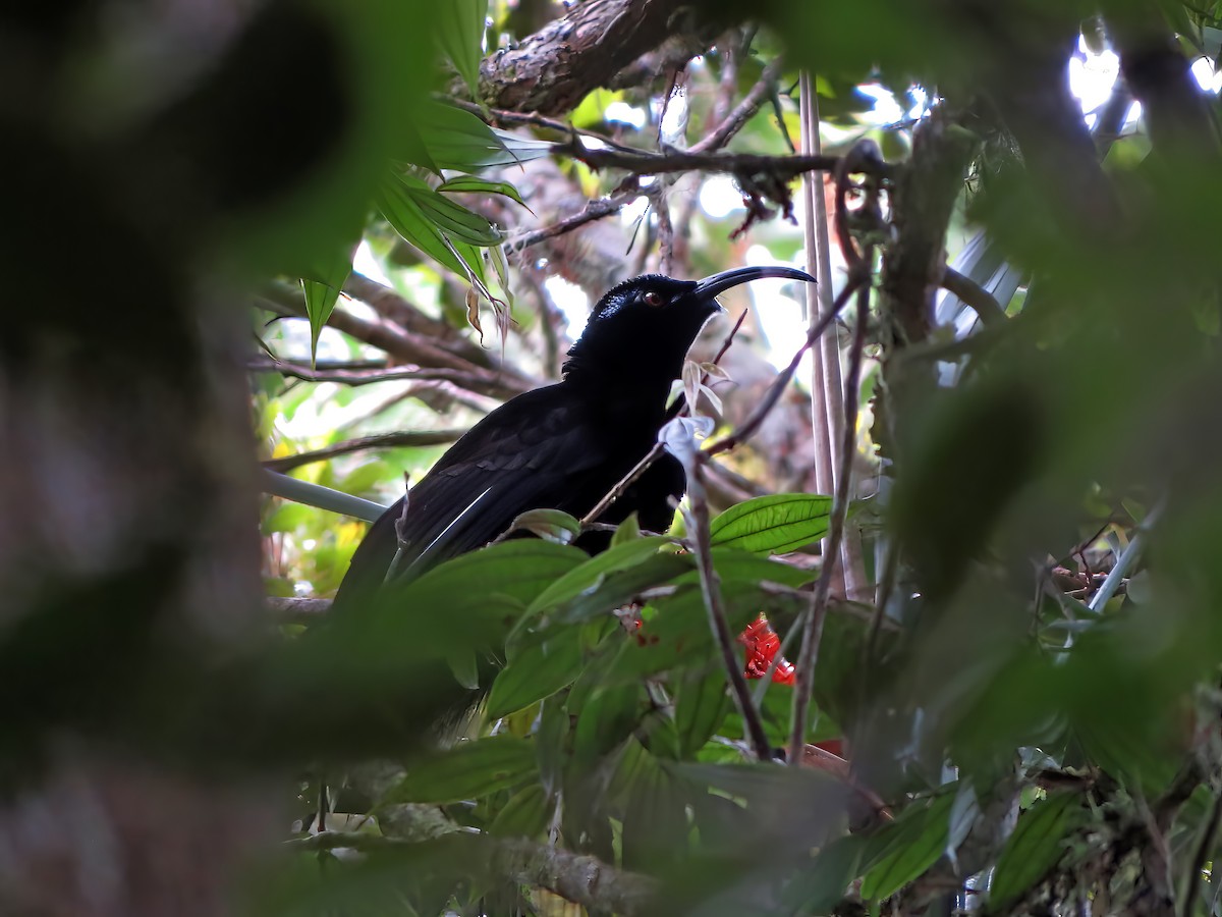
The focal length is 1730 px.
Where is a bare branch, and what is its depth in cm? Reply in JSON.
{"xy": [832, 537], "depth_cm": 89.7}
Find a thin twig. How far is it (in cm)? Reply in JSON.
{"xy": [818, 305], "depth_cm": 120.9}
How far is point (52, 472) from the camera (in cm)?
73.1
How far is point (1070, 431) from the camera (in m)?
0.742
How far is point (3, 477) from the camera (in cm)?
73.0
